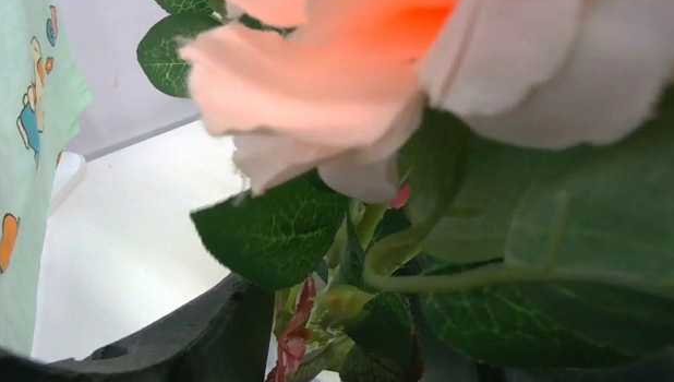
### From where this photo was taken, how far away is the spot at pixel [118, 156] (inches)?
25.1

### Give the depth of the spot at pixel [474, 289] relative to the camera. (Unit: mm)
65

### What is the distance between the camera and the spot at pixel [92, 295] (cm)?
45.8

